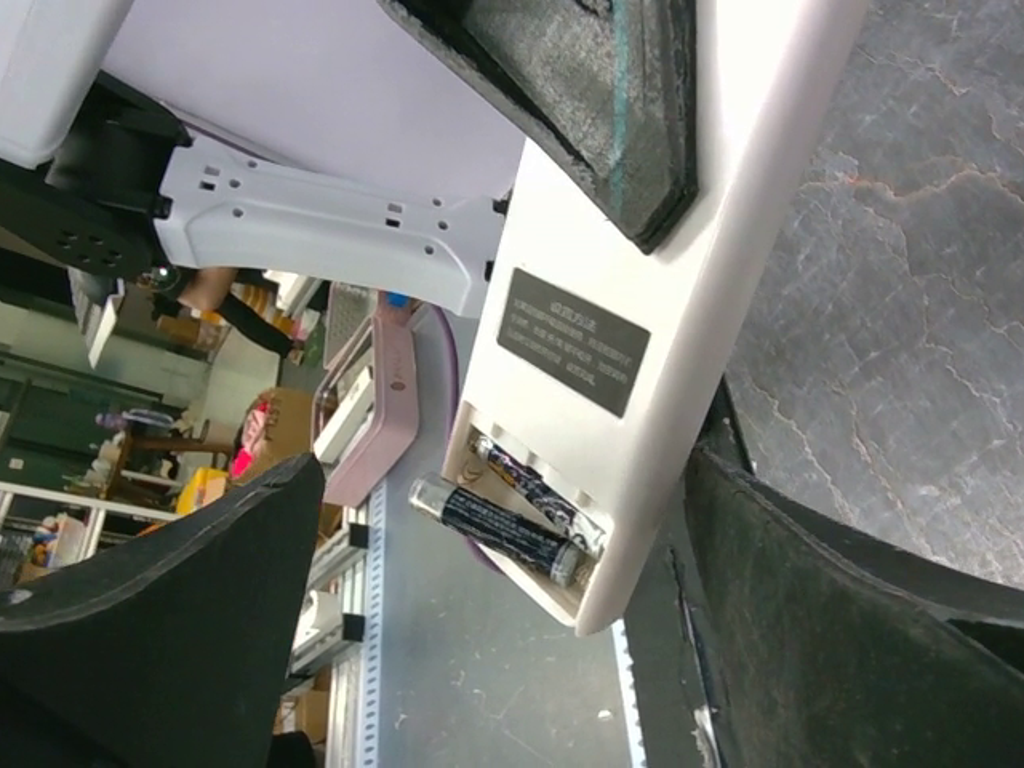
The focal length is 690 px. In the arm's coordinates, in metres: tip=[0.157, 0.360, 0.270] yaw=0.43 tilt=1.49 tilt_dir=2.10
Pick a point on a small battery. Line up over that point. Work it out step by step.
Small battery: pixel (484, 520)
Going straight down, the gripper lands at: (515, 470)
Error right in the image ≈ -0.013 m
Error up in the image ≈ -0.008 m
Image right, in the arm's axes = (cos(yaw), sin(yaw)) = (cos(0.43), sin(0.43)) = (0.909, 0.417)
Image up, in the arm's axes = (-sin(yaw), cos(yaw)) = (-0.417, 0.909)
Move = error right · image right + error up · image up = -0.013 · (0.909, 0.417) + (-0.008) · (-0.417, 0.909) = (-0.008, -0.013) m
New position = tip + move = (0.157, 0.360) + (-0.008, -0.013) = (0.149, 0.347) m
Length of the move = √((-0.008)² + (-0.013)²) = 0.015 m
Lined up to begin with (within 0.02 m)? 0.015 < 0.02, so yes
